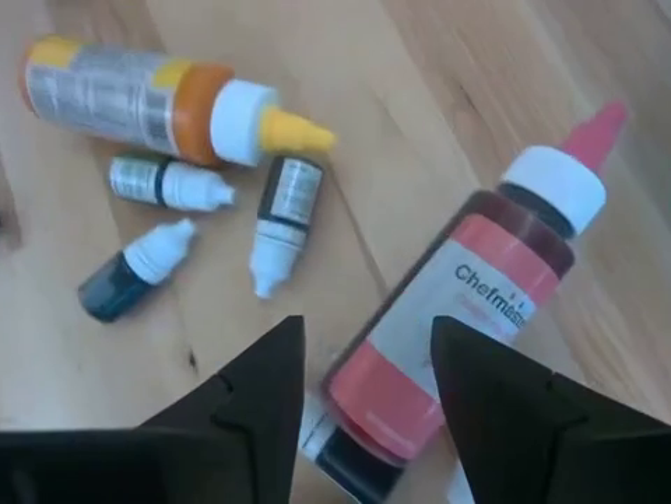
Prompt: Which way does the red food-coloring bottle located at (487, 273) travel if it's shoved outward, away from the photo's middle, left or right?
Response: right

Prompt: If the red food-coloring bottle located at (487, 273) is struck on the side facing toward the orange bottle located at (164, 104), which way does it get knocked from the camera's view, right or left?
Response: right

Prompt: Does the orange bottle located at (164, 104) fall inside the left half of the frame?
Response: yes

